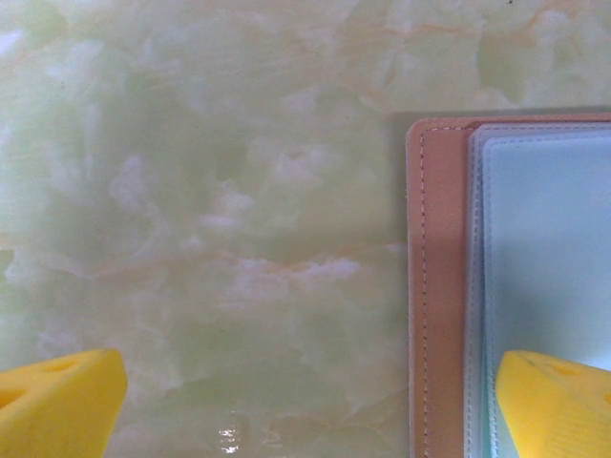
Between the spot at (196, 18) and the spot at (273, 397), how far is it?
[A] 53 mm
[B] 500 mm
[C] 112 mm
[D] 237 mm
[C]
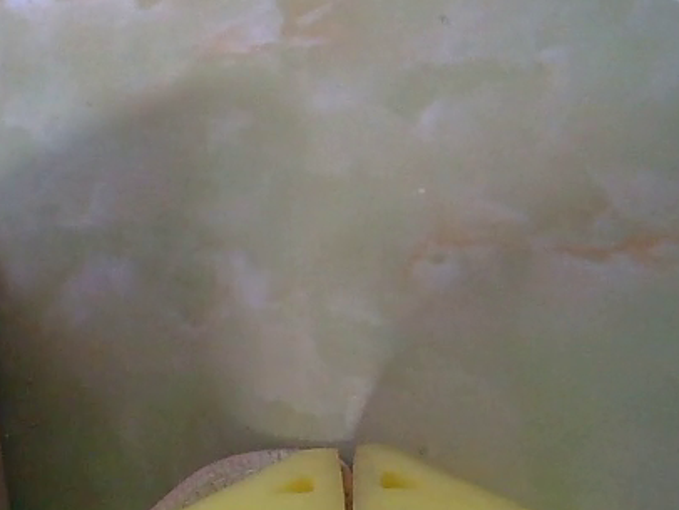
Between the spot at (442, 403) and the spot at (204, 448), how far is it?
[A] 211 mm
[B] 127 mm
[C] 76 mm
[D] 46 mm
[D]
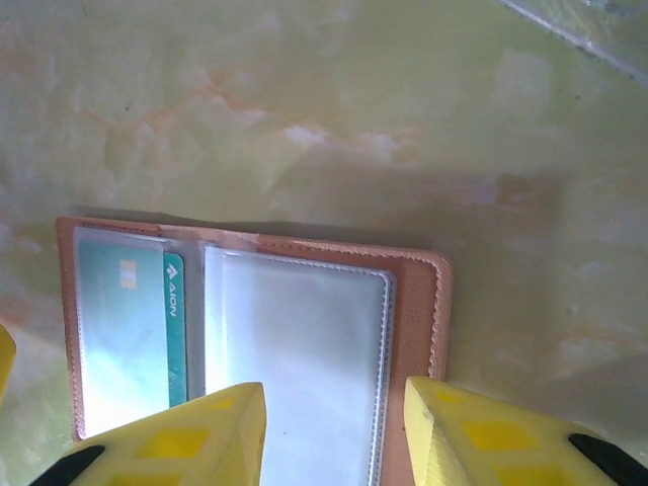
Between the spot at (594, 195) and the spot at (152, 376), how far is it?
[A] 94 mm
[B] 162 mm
[B]
